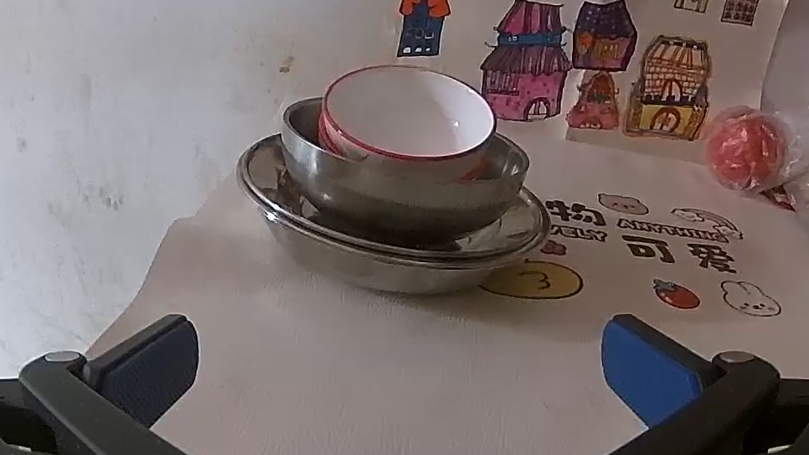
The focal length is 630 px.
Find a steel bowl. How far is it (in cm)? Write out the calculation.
Location: (405, 183)
Opposite edges: (285, 156), (514, 201)
Size in pixels = √((514 − 285)² + (201 − 156)²) = 233 px
True size ≈ 11.1 cm
Depth = focal length × true size / size in pixels = 630 × 11.1 / 233 = 30.0 cm
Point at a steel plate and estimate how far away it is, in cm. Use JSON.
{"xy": [393, 250], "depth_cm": 26.6}
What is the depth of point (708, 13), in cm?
51.9
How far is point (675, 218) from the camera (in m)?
0.43
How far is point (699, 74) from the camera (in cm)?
53.8
